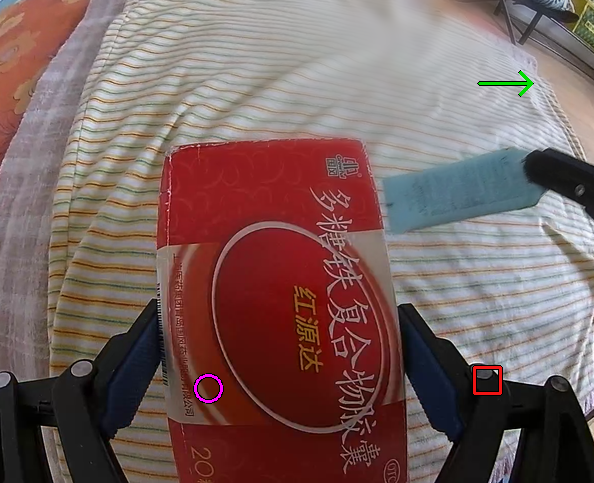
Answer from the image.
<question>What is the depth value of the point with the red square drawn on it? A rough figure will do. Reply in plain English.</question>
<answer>Depth: 69 mm.</answer>
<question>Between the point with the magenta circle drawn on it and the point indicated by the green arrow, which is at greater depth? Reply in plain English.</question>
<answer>The point indicated by the green arrow is further.</answer>
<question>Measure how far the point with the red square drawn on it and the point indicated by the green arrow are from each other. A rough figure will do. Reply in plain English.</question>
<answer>approx 464 mm</answer>
